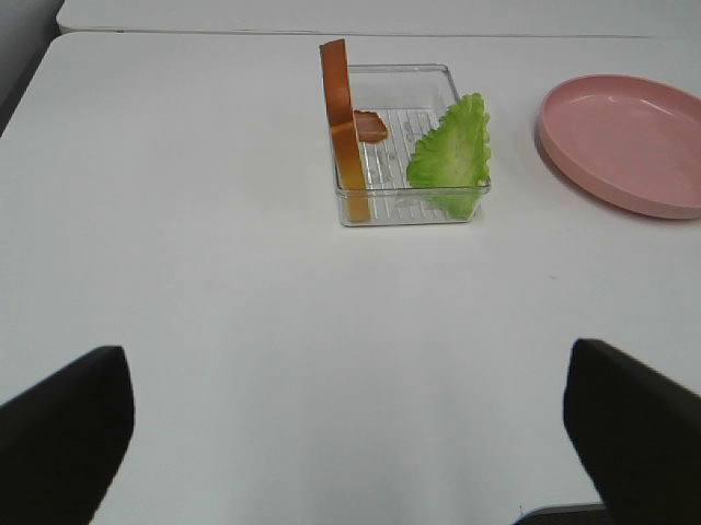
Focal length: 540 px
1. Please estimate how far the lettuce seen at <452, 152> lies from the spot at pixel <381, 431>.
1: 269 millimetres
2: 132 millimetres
1
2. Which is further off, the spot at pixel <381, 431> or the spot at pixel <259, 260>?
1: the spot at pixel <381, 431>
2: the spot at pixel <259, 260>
2
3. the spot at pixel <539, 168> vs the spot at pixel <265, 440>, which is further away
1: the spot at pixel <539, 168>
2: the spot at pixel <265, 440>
1
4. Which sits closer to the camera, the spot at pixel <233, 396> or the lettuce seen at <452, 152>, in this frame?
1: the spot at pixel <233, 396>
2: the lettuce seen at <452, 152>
1
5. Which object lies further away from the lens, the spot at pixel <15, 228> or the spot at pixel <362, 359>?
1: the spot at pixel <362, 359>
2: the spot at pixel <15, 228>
2
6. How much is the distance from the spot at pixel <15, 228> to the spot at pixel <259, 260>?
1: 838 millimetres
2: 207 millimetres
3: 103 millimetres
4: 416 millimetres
2
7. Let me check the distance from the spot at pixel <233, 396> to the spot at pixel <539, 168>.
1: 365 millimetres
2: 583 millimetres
1
